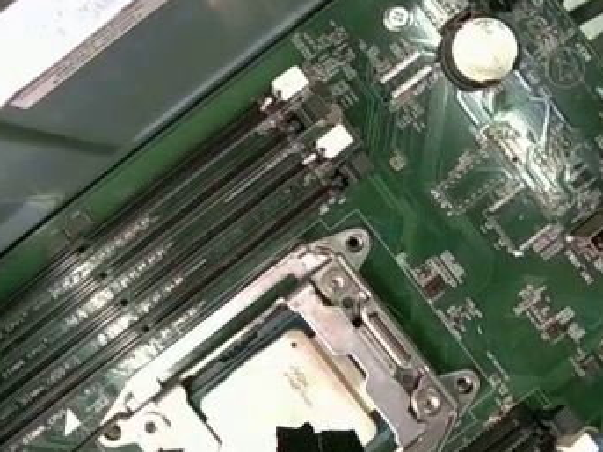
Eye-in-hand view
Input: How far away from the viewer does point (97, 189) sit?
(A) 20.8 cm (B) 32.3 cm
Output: (A) 20.8 cm
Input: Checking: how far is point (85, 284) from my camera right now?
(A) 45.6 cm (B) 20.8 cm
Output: (B) 20.8 cm
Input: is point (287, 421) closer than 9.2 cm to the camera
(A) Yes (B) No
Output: (B) No
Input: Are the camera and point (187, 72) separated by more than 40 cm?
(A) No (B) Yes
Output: (A) No
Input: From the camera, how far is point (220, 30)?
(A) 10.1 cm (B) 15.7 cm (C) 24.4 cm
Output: (B) 15.7 cm
